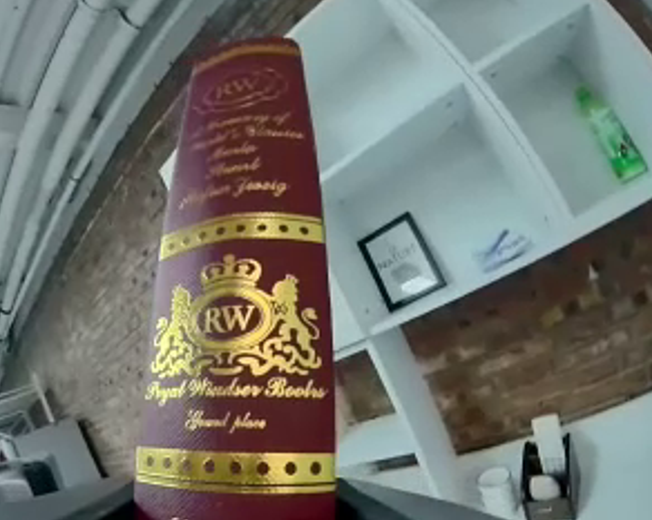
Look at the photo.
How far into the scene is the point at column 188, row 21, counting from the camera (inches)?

That's 46.2 in.

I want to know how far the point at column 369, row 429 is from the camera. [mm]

Roughly 867 mm.

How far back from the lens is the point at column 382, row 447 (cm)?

72.1 cm from the camera.

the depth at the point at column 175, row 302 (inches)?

3.1 in from the camera.

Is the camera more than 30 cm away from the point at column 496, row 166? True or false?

true

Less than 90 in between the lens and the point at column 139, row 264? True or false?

true

